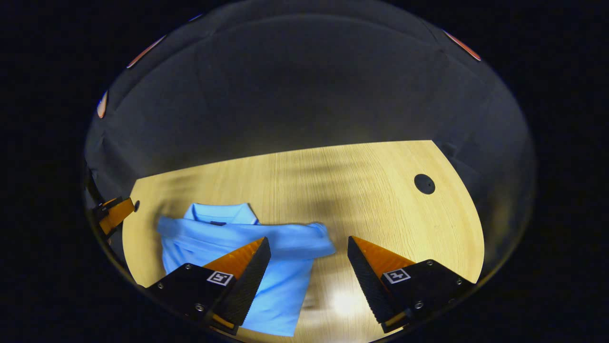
The real-world distance between the surface at column 387, row 129 and the shirt at column 254, row 232 is approximately 13.3 in.
distance from the surface at column 244, row 95 to the wooden table at column 361, row 191 is roughly 10.2 in
Between the surface at column 275, row 82 and the surface at column 422, row 139, the lens is nearest to the surface at column 275, row 82.
The camera is separated from the shirt at column 254, row 232 by 8.6 in.
The wooden table at column 361, row 191 has a depth from the camera of 10.1 in.
The range from the camera to the surface at column 296, row 73 is 6.0 in.
